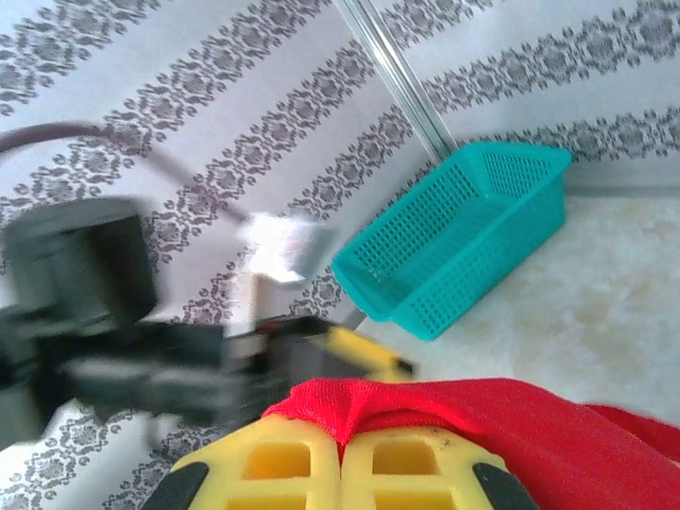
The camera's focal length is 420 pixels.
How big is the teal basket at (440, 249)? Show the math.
Real span ≈ 34.9 cm
Edges: (365, 314), (554, 149)
Apparent span = √((554 - 365)² + (314 - 149)²) = 251 px
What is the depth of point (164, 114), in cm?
60.4
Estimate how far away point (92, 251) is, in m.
0.194
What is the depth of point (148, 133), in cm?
59.8
